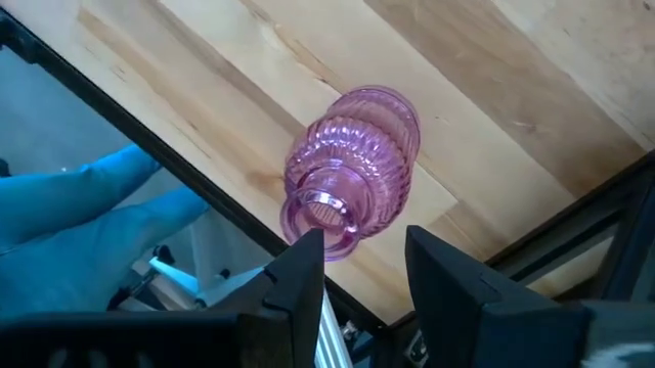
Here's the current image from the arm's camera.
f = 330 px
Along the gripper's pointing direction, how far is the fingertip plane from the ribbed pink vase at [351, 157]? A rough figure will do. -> 4 cm
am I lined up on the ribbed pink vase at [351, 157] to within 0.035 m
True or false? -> True
